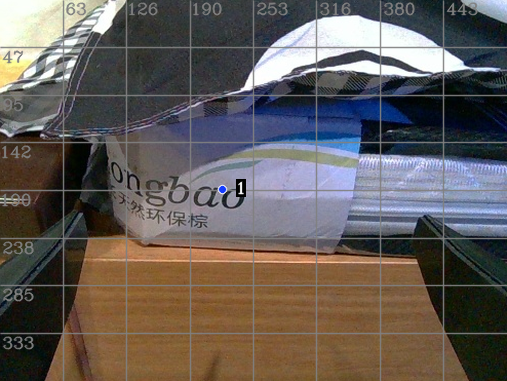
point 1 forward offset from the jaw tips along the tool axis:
7.7 cm
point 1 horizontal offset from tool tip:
left 0.4 cm
